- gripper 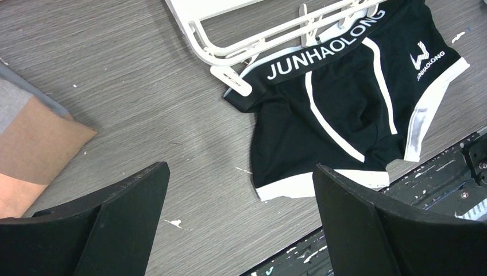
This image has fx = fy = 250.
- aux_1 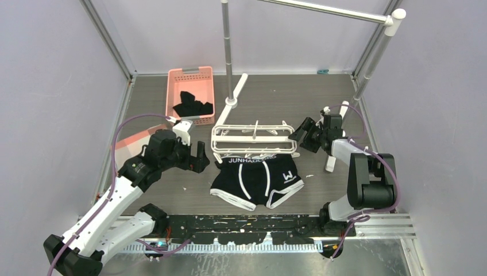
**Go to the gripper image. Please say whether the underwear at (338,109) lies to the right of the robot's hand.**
yep

